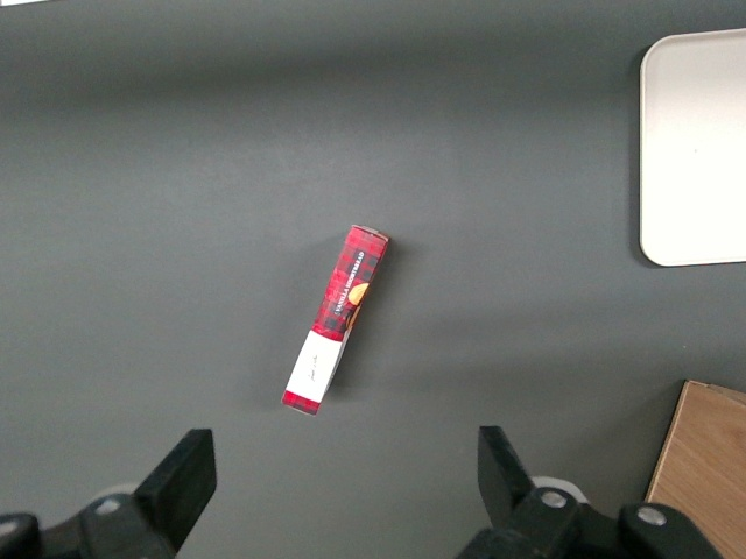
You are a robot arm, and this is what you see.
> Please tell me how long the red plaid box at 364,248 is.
0.225 meters
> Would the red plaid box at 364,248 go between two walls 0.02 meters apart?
no
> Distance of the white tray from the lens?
0.525 meters
